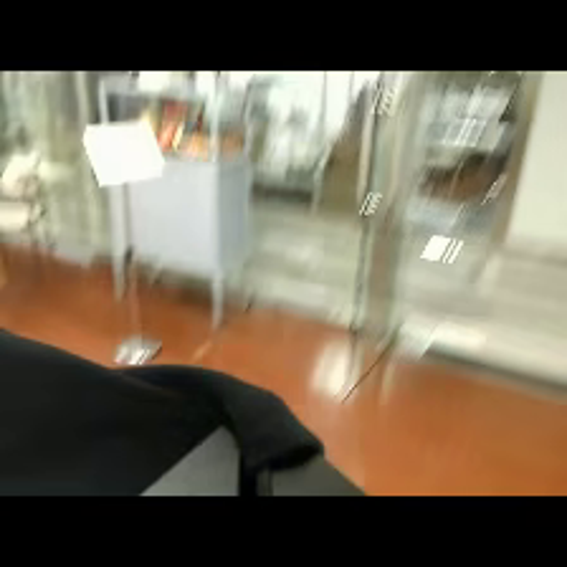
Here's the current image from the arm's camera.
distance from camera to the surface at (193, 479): 13.8 centimetres
